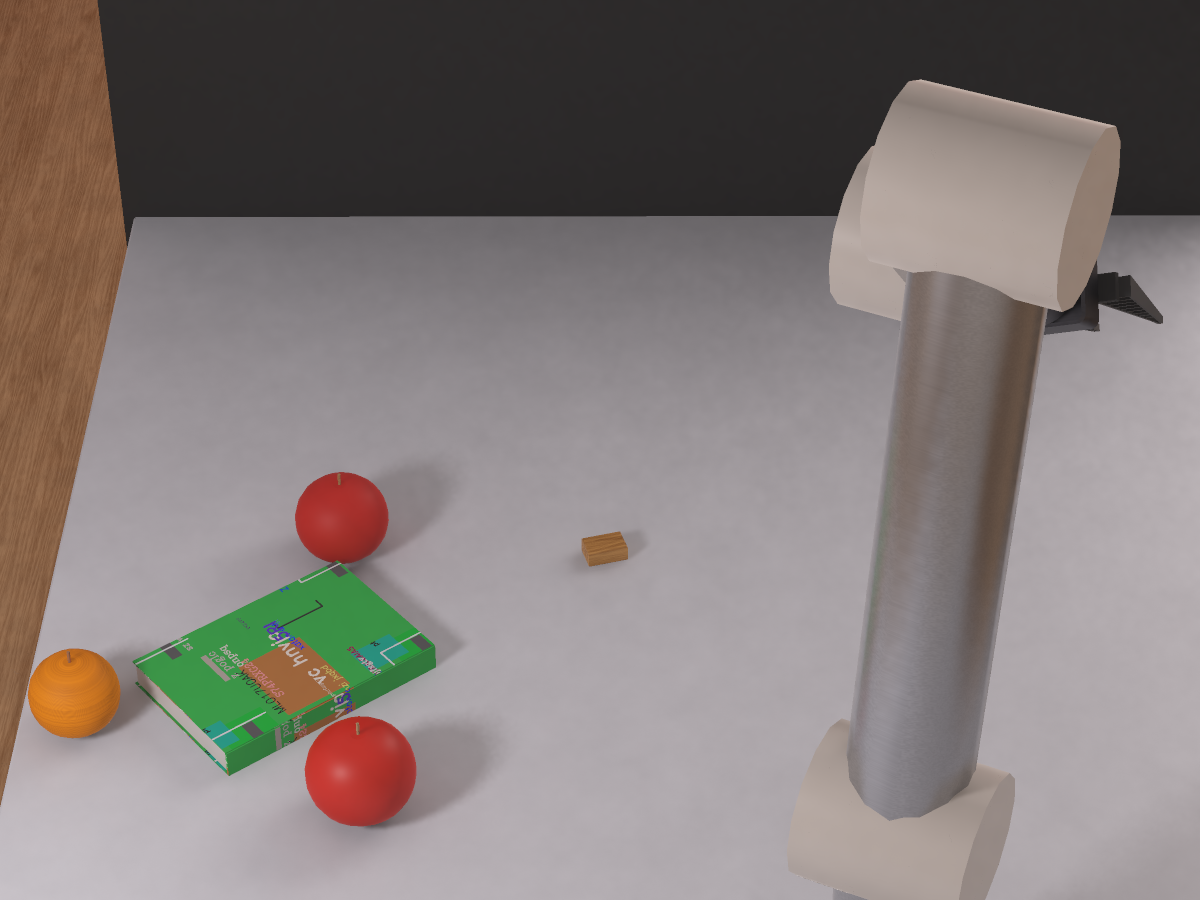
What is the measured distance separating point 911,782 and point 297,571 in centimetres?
71.8

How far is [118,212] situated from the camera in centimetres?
426.8

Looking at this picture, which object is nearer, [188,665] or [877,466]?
[188,665]

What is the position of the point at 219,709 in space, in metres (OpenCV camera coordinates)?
(-0.293, 0.200, 2.195)

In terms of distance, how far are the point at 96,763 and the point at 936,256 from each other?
2.877ft

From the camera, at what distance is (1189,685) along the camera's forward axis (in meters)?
2.253

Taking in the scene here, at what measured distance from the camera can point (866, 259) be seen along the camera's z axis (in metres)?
1.832

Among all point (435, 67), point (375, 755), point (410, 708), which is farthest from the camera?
point (435, 67)

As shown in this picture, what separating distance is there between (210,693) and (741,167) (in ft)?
2.748

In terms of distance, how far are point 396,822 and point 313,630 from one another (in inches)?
8.10

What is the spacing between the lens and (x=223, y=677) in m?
2.224

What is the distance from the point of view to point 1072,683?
7.398ft

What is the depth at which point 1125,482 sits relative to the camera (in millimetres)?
2458

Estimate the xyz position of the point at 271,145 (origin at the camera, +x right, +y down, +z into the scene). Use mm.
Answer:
(-315, -292, 2737)

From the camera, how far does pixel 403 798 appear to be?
2105mm

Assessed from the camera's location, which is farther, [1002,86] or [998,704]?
[1002,86]

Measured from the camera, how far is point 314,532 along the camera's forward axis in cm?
233.1
